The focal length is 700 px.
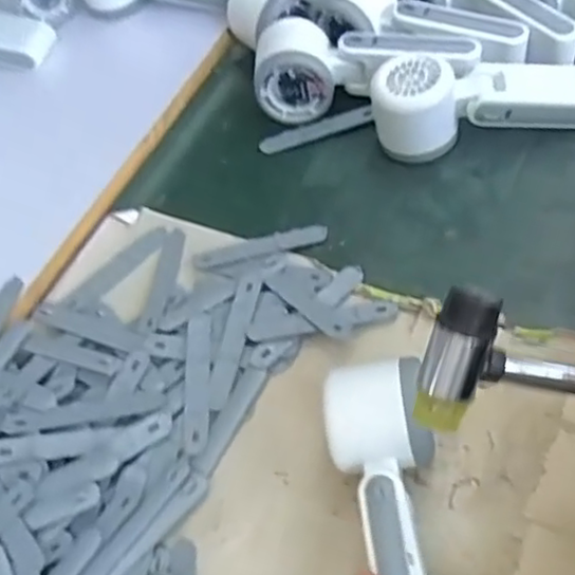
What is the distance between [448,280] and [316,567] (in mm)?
202

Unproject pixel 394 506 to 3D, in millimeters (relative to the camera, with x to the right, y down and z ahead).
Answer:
(52, 107, 329)

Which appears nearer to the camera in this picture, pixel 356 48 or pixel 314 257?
pixel 314 257

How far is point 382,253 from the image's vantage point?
18.80 inches

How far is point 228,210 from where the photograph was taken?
0.53m

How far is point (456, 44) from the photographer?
20.49 inches

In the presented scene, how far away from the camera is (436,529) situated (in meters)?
0.36

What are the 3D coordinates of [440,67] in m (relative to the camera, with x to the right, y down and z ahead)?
(0.105, -0.148, 0.495)

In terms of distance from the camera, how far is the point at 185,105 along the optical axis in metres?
0.60

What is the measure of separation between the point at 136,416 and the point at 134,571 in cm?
9.2

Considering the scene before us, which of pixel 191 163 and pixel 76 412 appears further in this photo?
pixel 191 163

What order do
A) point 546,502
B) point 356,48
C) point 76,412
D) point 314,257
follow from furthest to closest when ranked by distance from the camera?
point 356,48 > point 314,257 > point 76,412 > point 546,502

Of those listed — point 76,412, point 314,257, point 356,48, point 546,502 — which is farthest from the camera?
point 356,48

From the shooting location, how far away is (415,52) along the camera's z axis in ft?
1.71

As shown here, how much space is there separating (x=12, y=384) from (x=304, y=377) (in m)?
0.18

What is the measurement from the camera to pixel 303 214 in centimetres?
51.7

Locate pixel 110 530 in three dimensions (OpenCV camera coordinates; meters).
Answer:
(-0.098, 0.134, 0.384)

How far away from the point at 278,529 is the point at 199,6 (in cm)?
44.5

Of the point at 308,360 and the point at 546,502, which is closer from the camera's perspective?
the point at 546,502

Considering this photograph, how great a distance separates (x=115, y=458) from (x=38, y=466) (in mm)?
43

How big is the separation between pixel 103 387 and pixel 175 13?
369 millimetres

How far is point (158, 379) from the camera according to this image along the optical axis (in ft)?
1.48

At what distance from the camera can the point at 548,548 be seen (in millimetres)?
339
